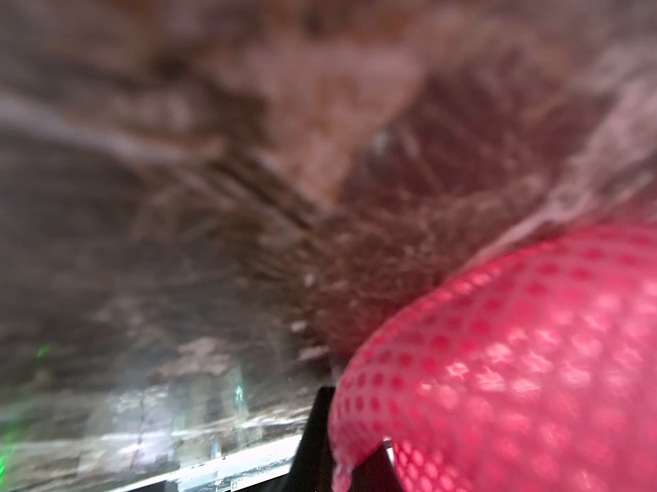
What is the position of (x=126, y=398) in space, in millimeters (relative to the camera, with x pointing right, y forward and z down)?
(-42, 59, 30)

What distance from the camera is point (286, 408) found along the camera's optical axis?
11.3cm

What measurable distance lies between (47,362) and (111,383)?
0.045ft

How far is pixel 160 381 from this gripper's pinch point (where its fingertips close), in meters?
0.059

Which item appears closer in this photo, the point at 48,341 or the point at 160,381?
the point at 48,341

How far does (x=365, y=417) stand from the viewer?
6.4 cm

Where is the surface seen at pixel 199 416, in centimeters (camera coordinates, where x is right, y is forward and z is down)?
(-4.0, 8.9, 5.0)

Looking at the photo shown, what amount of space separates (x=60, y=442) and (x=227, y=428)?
59mm

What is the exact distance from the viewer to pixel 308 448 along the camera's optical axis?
0.219ft

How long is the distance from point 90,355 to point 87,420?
0.034 meters

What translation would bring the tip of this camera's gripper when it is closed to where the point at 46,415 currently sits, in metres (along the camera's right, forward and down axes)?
(-0.058, -0.040, -0.020)

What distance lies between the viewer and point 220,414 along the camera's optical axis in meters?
0.095

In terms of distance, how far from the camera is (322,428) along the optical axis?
0.073 meters

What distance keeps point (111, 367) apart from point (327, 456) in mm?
50

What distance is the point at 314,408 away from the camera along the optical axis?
82mm

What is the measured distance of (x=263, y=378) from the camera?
0.242 ft

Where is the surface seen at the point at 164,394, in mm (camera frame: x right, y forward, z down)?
(-37, 65, 32)

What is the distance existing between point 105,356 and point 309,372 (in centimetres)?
4.9

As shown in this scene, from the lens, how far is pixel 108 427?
0.072m

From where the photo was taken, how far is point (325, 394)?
87 mm
